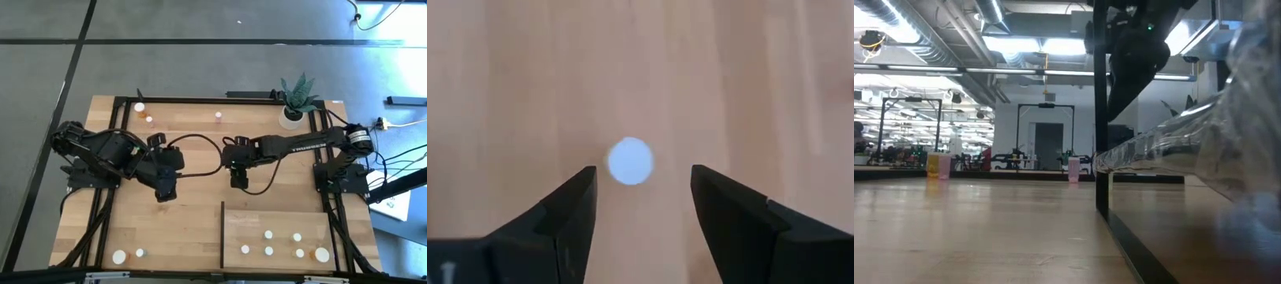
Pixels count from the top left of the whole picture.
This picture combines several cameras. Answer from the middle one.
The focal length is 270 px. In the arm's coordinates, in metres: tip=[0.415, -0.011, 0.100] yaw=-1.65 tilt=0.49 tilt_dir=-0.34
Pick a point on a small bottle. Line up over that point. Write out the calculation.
Small bottle: at (629, 161)
Spot straight below the gripper: (630, 172)
Offset right in the image ≈ 0.000 m
Offset up in the image ≈ 0.006 m
Image right, in the arm's axes = (cos(yaw), sin(yaw)) = (cos(-1.65), sin(-1.65)) = (-0.079, -0.997)
Image up, in the arm's axes = (-sin(yaw), cos(yaw)) = (0.997, -0.079)
Move = offset right · image right + offset up · image up = 0.000 · (-0.079, -0.997) + 0.006 · (0.997, -0.079) = (0.006, 0.000) m
New position = tip + move = (0.415, -0.011) + (0.006, 0.000) = (0.421, -0.011) m
Length of the move = √(0.006² + 0.000²) = 0.006 m
Lined up before moving (within 0.02 m)? 0.006 < 0.02, so yes
